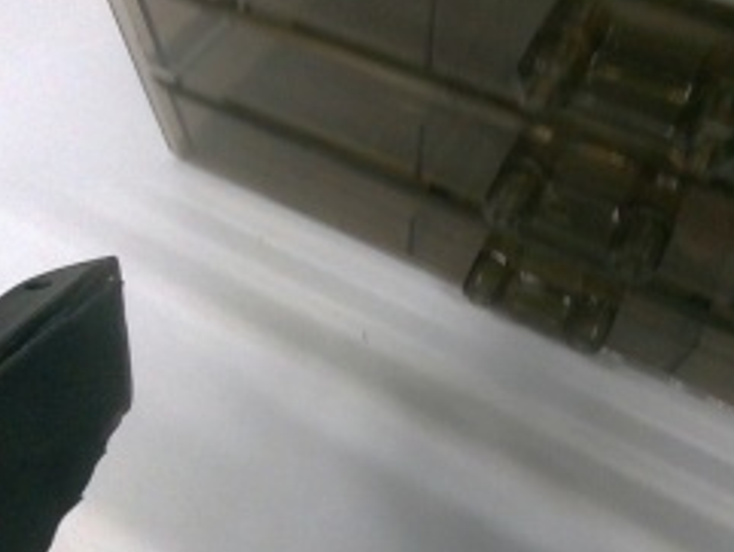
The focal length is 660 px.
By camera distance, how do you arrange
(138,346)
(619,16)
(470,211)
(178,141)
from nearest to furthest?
(619,16) → (470,211) → (138,346) → (178,141)

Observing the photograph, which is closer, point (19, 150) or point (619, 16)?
point (619, 16)

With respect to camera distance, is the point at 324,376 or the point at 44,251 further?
the point at 44,251

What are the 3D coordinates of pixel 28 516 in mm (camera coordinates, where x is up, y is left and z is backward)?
(-24, 34, -68)

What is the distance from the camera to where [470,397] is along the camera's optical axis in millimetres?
165

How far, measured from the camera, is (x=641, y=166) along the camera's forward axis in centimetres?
11.6

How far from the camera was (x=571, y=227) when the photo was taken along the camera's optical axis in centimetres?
13.7

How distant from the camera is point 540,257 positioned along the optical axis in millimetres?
151

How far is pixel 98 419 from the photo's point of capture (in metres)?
0.081

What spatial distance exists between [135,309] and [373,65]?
9.4cm

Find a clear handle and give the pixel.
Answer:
[592,157]

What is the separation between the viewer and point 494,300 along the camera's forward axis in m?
0.160

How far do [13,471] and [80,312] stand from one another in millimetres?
18

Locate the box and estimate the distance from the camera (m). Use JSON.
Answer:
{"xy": [348, 50], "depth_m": 0.131}

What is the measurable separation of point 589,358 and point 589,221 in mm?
50

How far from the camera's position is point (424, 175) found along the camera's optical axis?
14.9 cm

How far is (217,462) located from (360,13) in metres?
0.106

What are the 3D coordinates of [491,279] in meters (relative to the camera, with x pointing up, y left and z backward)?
(-0.001, -0.030, -0.158)

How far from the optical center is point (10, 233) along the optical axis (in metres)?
0.192
